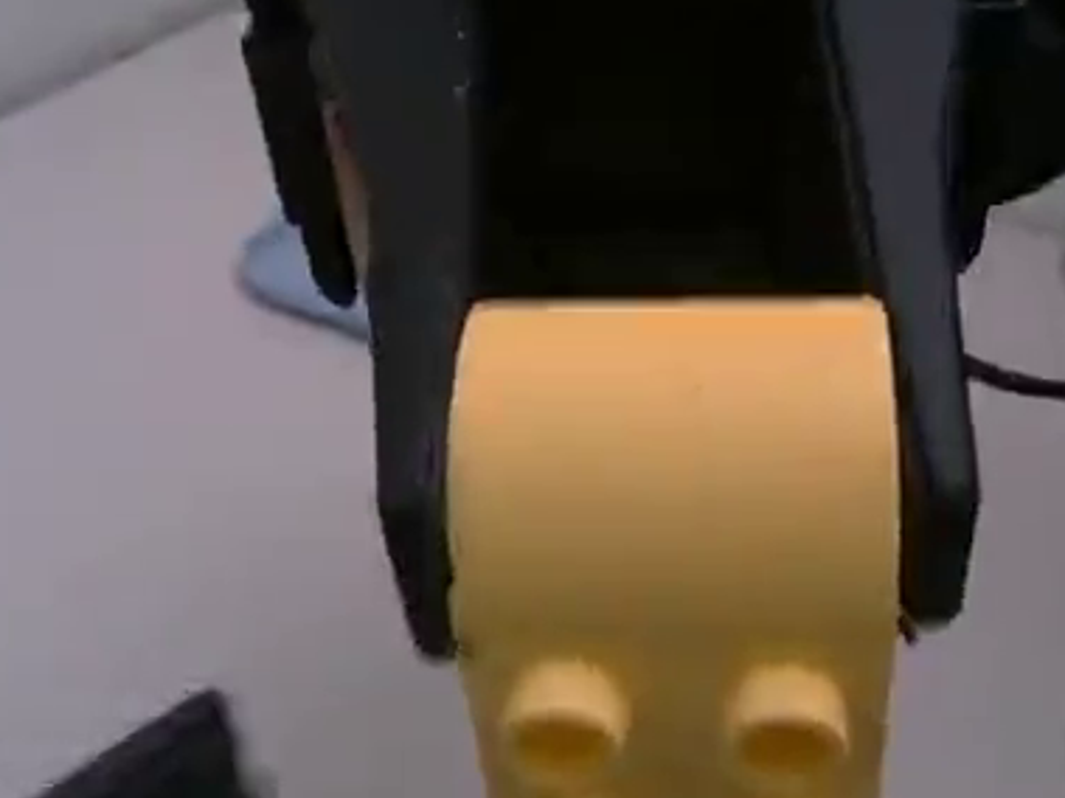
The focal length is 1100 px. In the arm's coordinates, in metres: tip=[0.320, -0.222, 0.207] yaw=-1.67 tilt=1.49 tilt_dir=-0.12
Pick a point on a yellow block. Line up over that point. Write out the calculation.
Yellow block: pixel (675, 476)
Where the gripper would land: (667, 743)
Error right in the picture ≈ -0.007 m
Error up in the picture ≈ -0.006 m (measured in the arm's xy plane; from this camera angle, the point appears above the landing spot)
Picture right, in the arm's axes = (cos(yaw), sin(yaw)) = (cos(-1.67), sin(-1.67)) = (-0.099, -0.995)
Picture up, in the arm's axes = (-sin(yaw), cos(yaw)) = (0.995, -0.099)
Move = error right * picture right + error up * picture up = -0.007 * (-0.099, -0.995) + (-0.006) * (0.995, -0.099) = (-0.005, 0.008) m
Target = tip + move = (0.320, -0.222) + (-0.005, 0.008) = (0.315, -0.214) m
Length of the move = sqrt((-0.005)^2 + 0.008^2) = 0.009 m
Lined up before the move (within 0.02 m)? 0.009 < 0.02, so yes
